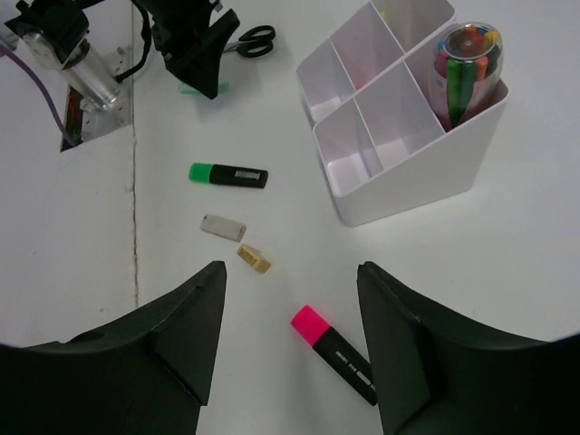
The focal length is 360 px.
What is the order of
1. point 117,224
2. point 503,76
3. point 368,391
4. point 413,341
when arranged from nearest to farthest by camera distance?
1. point 413,341
2. point 368,391
3. point 503,76
4. point 117,224

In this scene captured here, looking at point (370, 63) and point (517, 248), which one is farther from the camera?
point (370, 63)

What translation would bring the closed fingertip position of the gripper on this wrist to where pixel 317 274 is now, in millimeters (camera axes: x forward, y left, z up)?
(225, -25, -33)

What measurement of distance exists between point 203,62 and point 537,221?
40.7cm

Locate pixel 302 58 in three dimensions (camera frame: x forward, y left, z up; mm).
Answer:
(524, -8, 241)

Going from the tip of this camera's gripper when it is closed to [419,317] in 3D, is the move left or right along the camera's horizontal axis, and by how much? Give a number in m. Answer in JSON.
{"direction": "right", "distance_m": 0.033}

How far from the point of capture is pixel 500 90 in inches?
10.31

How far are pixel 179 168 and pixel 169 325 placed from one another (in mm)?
435

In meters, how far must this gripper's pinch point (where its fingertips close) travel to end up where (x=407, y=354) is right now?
0.070

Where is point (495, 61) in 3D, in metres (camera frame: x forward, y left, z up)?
(0.238, -0.134, 0.109)

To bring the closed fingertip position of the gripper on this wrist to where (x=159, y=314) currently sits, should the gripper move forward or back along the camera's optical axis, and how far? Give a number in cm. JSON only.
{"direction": "back", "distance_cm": 5.7}

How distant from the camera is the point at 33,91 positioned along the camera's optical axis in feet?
2.163

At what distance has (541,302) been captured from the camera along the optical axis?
31.2cm

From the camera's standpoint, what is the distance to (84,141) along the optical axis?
558 mm

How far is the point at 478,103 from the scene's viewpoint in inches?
10.35

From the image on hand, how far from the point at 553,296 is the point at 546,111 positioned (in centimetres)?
21.0

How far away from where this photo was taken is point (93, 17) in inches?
28.48

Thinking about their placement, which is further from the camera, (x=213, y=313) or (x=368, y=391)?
(x=368, y=391)

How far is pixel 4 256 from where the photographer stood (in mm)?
492

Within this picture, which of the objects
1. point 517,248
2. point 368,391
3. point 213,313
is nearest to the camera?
point 213,313

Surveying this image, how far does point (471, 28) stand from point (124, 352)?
0.289 meters

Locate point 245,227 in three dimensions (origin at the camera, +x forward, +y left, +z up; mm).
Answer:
(420, 60, -6)

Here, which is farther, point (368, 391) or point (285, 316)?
point (285, 316)

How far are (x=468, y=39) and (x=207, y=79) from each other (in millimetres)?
317

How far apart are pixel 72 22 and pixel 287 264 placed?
0.447 meters

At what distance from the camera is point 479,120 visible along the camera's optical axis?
27.1 cm

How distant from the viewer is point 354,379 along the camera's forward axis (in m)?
0.310
